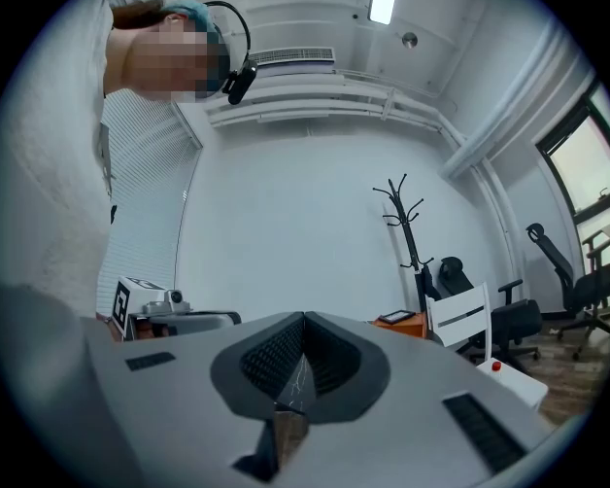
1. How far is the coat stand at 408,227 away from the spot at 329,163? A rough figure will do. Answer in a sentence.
The coat stand at 408,227 and the spot at 329,163 are 969 mm apart.
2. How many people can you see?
Just one
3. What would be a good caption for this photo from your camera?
A fisheye view past a gripper shows a person leaning in at the left of a white-walled room with chairs and a coat stand.
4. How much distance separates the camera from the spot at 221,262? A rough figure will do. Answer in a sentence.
The camera is separated from the spot at 221,262 by 1112 mm.
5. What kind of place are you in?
An indoor room, like an office
